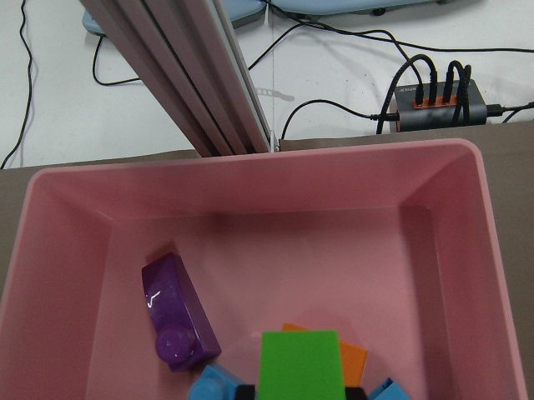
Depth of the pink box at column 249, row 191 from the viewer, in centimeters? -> 31.7
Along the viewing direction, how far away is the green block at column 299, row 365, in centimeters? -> 15.1
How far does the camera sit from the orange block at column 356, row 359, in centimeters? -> 27.1
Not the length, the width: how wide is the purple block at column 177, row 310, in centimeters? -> 4.2
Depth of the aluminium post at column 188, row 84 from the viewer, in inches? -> 9.8
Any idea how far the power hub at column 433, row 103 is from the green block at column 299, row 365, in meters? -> 0.386
